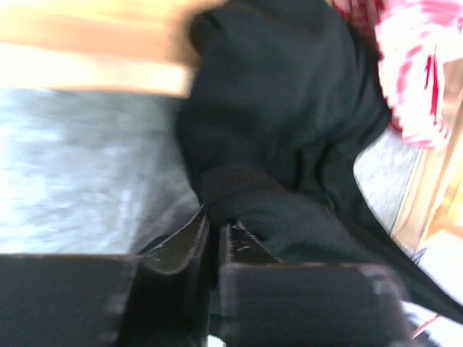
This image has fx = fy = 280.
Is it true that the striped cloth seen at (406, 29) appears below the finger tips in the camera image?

No

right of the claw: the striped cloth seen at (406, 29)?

Yes

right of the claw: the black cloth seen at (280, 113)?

Yes

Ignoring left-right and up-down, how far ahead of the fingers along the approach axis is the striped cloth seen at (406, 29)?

About 11.9 cm

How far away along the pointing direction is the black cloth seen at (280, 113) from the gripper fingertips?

About 7.2 cm

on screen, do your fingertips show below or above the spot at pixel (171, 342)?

Above

